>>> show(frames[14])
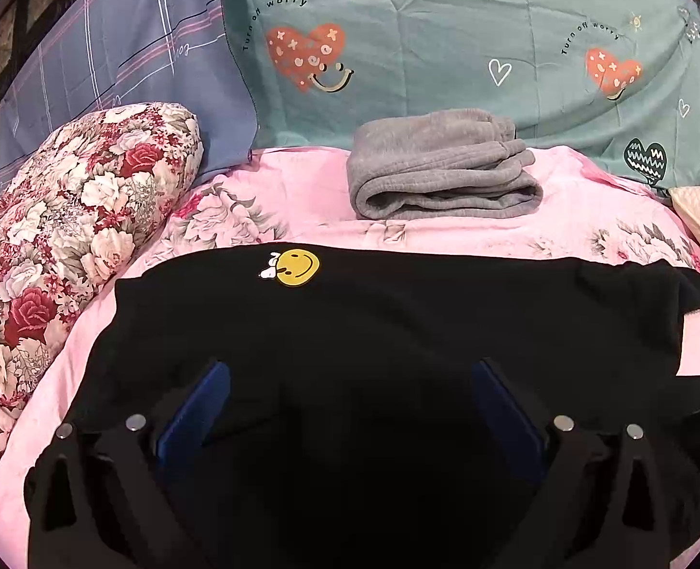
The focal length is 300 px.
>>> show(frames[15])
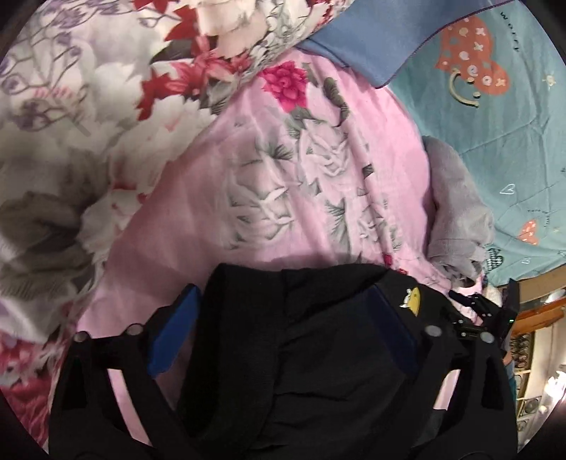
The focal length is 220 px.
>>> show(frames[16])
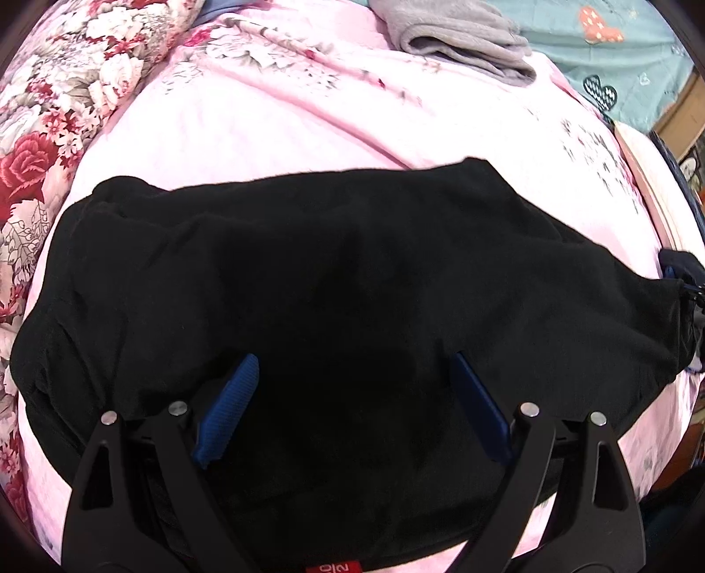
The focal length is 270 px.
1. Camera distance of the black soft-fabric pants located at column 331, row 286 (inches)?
approximately 4.6 inches
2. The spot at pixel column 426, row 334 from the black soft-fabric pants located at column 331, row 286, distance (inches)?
approximately 1.9 inches
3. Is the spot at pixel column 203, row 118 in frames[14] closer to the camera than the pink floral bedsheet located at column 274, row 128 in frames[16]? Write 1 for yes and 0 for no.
0
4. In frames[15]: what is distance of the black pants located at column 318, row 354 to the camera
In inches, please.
approximately 5.0 inches
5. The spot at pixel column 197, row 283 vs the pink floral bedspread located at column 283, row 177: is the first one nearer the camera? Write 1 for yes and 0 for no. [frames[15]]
1
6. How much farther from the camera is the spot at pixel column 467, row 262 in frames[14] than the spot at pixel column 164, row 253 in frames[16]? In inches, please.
6.4 inches
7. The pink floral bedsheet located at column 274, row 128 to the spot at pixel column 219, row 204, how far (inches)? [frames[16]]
approximately 3.7 inches
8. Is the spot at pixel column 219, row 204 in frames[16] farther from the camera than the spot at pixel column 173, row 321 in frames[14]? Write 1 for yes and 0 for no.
0
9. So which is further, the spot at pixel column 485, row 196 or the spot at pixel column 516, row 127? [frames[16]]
the spot at pixel column 516, row 127
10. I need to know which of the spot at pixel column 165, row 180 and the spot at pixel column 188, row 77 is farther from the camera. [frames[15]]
the spot at pixel column 165, row 180
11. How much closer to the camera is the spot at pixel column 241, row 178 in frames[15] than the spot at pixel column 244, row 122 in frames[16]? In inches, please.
1.5 inches
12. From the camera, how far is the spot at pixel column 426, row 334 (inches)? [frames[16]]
approximately 4.7 inches
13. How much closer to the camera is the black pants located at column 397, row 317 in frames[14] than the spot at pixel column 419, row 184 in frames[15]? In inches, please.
2.4 inches
